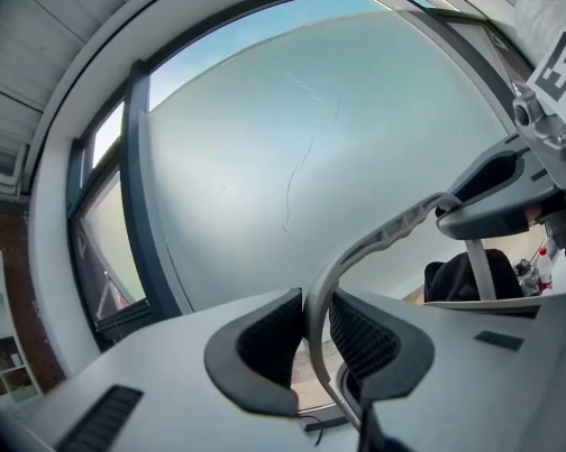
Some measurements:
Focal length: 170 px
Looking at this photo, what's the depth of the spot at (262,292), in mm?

540 mm.

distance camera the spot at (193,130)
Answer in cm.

61.6 cm.

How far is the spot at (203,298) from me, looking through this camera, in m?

0.594 m.

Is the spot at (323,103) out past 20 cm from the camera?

Yes.

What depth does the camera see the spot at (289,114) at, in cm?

52.5 cm.

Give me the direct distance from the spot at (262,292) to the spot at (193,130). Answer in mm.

676 mm.

